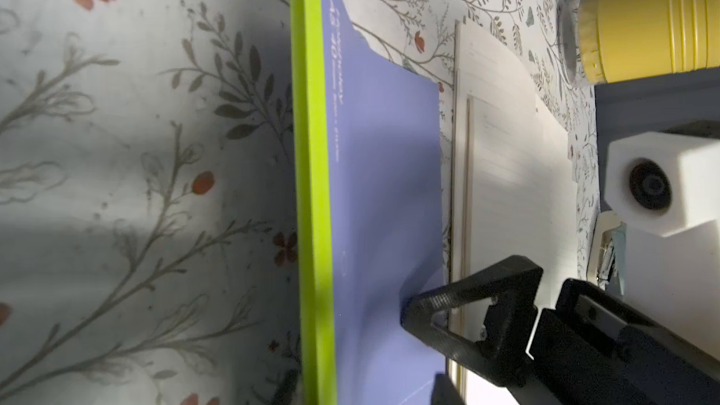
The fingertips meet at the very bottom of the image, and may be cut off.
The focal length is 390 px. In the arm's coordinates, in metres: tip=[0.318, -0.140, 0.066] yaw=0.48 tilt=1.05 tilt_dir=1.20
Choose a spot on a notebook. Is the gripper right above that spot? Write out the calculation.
Notebook: pixel (365, 108)
Going straight down, the gripper lands at: (328, 382)
Error right in the picture ≈ 0.044 m
Error up in the picture ≈ 0.085 m
Picture right, in the arm's axes = (cos(yaw), sin(yaw)) = (cos(0.48), sin(0.48)) = (0.887, 0.462)
Picture up, in the arm's axes = (-sin(yaw), cos(yaw)) = (-0.462, 0.887)
Move = error right × picture right + error up × picture up = 0.044 × (0.887, 0.462) + 0.085 × (-0.462, 0.887) = (0.000, 0.096) m
Target = tip + move = (0.318, -0.140) + (0.000, 0.096) = (0.318, -0.044) m
Distance to move = √(0.000² + 0.096²) = 0.096 m
Lined up (within 0.02 m)? 0.096 ≥ 0.02, so no
